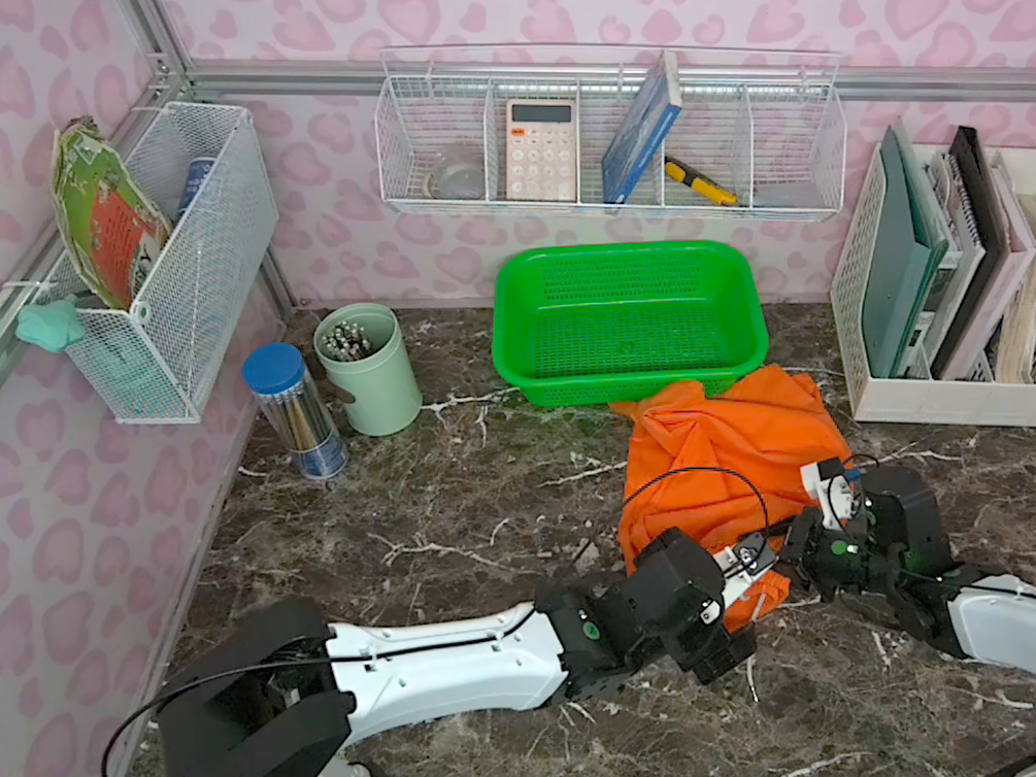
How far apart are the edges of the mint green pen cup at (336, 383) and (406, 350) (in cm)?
10.3
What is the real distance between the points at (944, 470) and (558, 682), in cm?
67.9
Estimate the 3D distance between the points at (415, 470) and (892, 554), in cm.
61.3
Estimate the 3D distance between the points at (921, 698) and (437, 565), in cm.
57.7
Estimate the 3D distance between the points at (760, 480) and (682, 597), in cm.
42.7
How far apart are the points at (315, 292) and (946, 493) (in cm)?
100.3
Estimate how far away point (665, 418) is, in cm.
100.0
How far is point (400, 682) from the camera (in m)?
0.47
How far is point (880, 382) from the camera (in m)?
1.02
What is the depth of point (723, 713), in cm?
83.8
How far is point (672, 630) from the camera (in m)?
0.63
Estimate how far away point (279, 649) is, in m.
0.48
